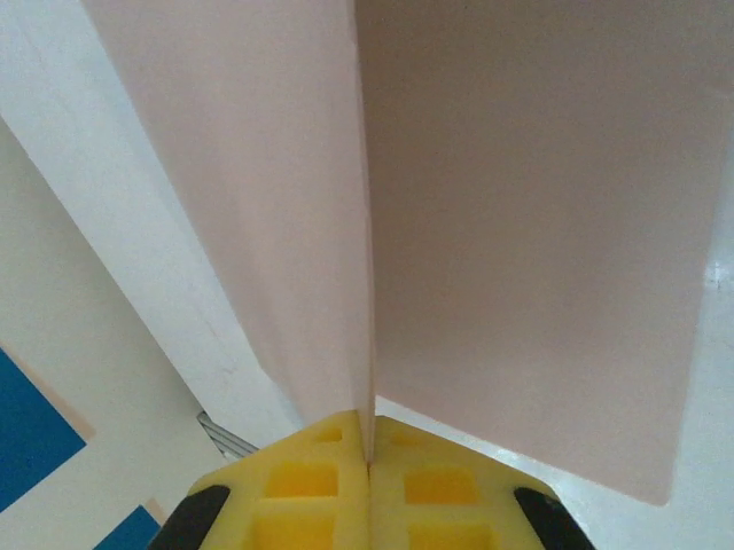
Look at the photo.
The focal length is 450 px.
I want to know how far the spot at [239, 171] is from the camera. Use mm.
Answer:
233 millimeters
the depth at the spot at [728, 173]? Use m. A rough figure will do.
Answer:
0.11 meters
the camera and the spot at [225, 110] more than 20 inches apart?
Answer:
No
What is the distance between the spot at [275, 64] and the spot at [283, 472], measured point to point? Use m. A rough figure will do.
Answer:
0.16 meters
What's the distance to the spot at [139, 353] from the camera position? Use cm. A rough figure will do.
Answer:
61 centimeters
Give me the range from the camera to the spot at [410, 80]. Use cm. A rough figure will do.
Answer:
14 centimeters
